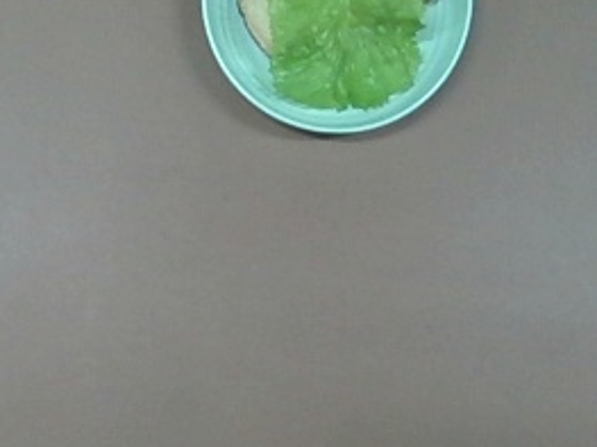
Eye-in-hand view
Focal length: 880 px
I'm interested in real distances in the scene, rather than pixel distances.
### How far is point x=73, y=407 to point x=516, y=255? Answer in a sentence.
I'd say 14.2 inches.

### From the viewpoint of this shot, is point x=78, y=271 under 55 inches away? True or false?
true

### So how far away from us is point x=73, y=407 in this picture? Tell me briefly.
Looks like 25.5 inches.

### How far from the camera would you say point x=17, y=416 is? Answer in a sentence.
It's roughly 25.3 inches from the lens.

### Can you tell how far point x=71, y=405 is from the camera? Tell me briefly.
Estimated at 25.5 inches.

